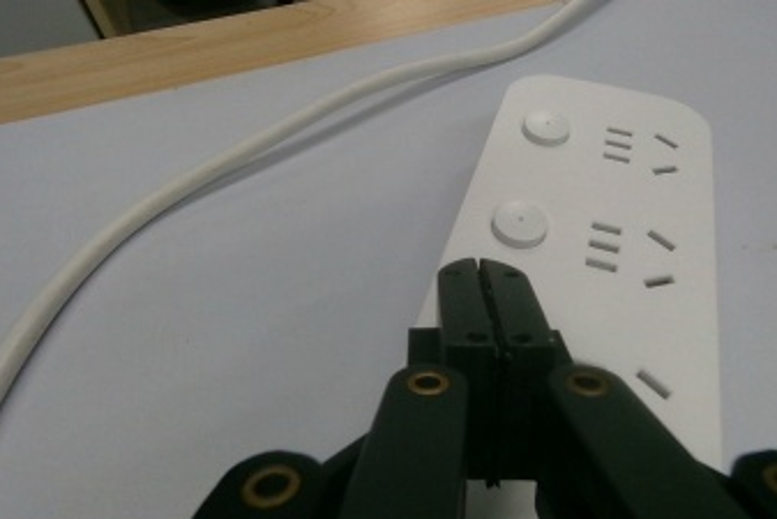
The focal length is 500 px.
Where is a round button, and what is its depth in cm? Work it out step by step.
Pixel: (519, 222)
Edges: (493, 216), (546, 233)
Size in the image = sqrt((546 - 493)^2 + (233 - 216)^2) = 56 px
Actual size: about 1.4 cm
Depth = focal length * actual size / size in the image = 500 * 1.4 / 56 = 12.5 cm
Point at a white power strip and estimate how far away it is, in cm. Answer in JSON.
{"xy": [586, 211], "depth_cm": 13.5}
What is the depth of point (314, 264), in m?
0.161
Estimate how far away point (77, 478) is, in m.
0.121
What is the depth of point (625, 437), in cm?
6.1
